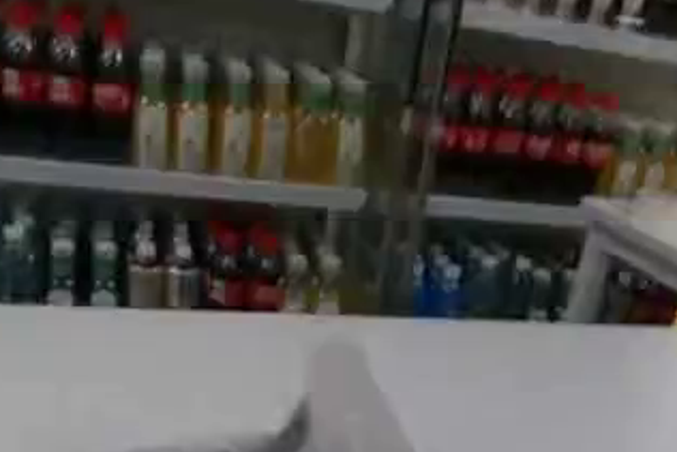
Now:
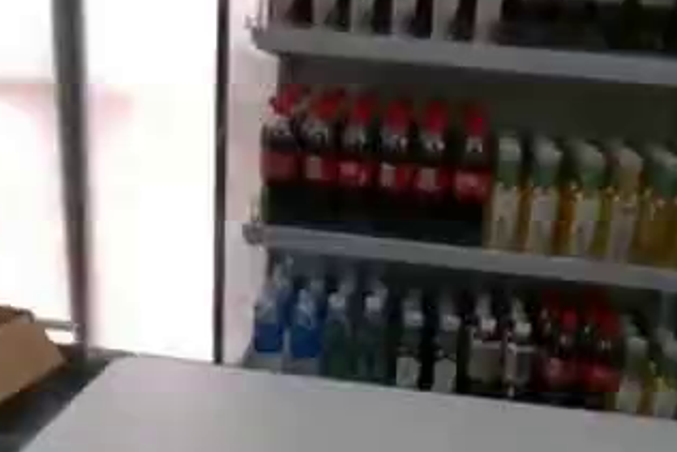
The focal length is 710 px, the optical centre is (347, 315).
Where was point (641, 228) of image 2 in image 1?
[294, 145]
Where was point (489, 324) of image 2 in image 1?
[148, 249]
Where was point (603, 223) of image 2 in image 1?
[255, 141]
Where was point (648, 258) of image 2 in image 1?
[301, 175]
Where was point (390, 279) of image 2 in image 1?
[39, 207]
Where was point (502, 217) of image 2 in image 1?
[149, 133]
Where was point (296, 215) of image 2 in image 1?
out of view
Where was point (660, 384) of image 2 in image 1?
[321, 298]
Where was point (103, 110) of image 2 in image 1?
out of view
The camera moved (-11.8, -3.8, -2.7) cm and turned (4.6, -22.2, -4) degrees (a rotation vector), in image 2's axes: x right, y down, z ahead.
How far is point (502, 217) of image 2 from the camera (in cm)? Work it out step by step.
In image 1: (149, 133)
Lens distortion: small
With the camera's turn undone = (149, 133) rotated by (-4.6, 22.2, 4) degrees = (441, 194)
Parallax in x = 441 − 502 = -61 px
Pixels from centre = 441 − 347 = 94 px
Depth = (focal length × move right − pixels from centre × move ahead) ÷ parallax = (710 × (-11.8) − 94 × (-2.7)) ÷ (-61) = (-8378 − (-253.8)) ÷ (-61) = -8124.2 ÷ (-61) = 133.2 cm
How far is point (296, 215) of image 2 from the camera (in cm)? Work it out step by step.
In image 1: out of view, so can't triangulate
Depth by eye ≈ 137.5 cm
